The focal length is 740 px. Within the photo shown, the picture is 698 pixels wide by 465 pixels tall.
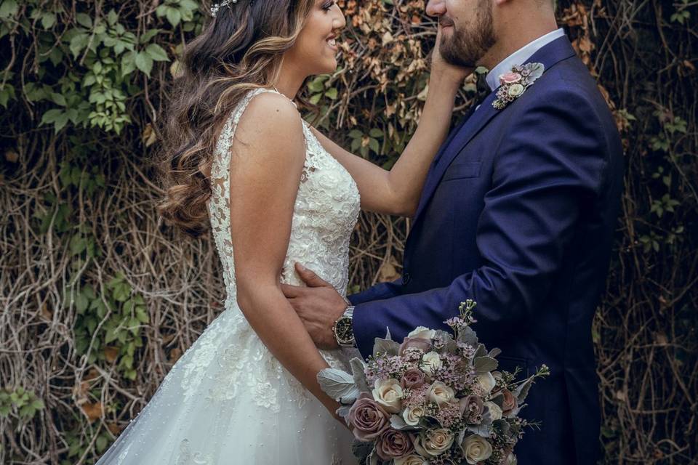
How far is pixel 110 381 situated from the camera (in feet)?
12.1

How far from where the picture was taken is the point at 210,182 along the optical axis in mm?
2373

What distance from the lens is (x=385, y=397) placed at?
5.88ft

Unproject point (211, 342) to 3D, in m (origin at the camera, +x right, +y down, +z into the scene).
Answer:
(-0.44, 0.35, 2.39)

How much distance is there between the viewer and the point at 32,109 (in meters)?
3.66

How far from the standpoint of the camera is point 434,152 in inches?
109

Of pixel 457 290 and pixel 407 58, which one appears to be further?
pixel 407 58

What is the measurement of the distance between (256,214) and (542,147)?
83cm

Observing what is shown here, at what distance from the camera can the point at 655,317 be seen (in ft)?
12.3

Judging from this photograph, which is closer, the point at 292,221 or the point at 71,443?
the point at 292,221

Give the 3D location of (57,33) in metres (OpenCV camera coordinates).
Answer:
(-1.38, -0.94, 3.53)

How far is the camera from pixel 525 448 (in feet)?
7.11

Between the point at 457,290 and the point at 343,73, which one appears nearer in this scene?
the point at 457,290

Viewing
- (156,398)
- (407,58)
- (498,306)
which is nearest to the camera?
(498,306)

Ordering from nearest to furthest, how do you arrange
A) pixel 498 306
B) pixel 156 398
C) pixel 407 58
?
pixel 498 306
pixel 156 398
pixel 407 58

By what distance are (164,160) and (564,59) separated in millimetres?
1350

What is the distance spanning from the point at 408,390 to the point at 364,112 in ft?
6.48

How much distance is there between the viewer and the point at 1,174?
3676 mm

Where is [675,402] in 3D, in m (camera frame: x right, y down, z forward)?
(1.68, 0.88, 3.82)

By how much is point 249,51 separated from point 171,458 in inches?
50.3

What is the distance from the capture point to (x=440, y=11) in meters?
2.59

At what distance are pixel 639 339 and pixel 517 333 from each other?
190 centimetres

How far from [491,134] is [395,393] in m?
0.92
